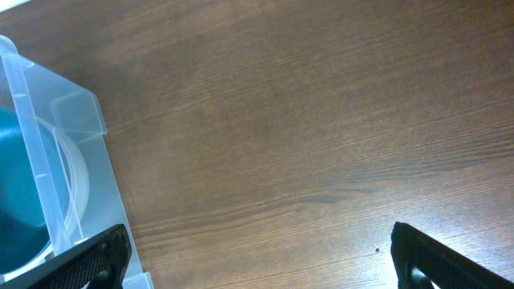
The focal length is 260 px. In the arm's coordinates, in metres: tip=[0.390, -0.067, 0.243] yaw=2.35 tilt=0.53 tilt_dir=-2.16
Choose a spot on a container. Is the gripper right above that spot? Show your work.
Container: pixel (54, 107)
Going straight down, the gripper lands at: (277, 187)
Gap right in the image: about -0.257 m
Gap up in the image: about 0.092 m
Image right, in the arm's axes = (cos(yaw), sin(yaw)) = (cos(2.35), sin(2.35)) = (-0.703, 0.711)
Image up, in the arm's axes = (-sin(yaw), cos(yaw)) = (-0.711, -0.703)
Move = gap right * image right + gap up * image up = -0.257 * (-0.703, 0.711) + 0.092 * (-0.711, -0.703) = (0.115, -0.247) m
Goal = tip + move = (0.390, -0.067) + (0.115, -0.247) = (0.505, -0.314) m
Length of the move = sqrt(0.115^2 + (-0.247)^2) = 0.272 m
Lined up (within 0.02 m)? 0.272 >= 0.02, so no
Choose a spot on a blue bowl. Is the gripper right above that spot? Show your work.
Blue bowl: pixel (24, 233)
Going straight down, the gripper lands at: (277, 187)
Gap right in the image: about -0.345 m
Gap up in the image: about -0.068 m
Image right, in the arm's axes = (cos(yaw), sin(yaw)) = (cos(2.35), sin(2.35)) = (-0.703, 0.711)
Image up, in the arm's axes = (-sin(yaw), cos(yaw)) = (-0.711, -0.703)
Move = gap right * image right + gap up * image up = -0.345 * (-0.703, 0.711) + (-0.068) * (-0.711, -0.703) = (0.291, -0.197) m
Goal = tip + move = (0.390, -0.067) + (0.291, -0.197) = (0.681, -0.264) m
Length of the move = sqrt(0.291^2 + (-0.197)^2) = 0.351 m
Lined up (within 0.02 m)? 0.351 >= 0.02, so no
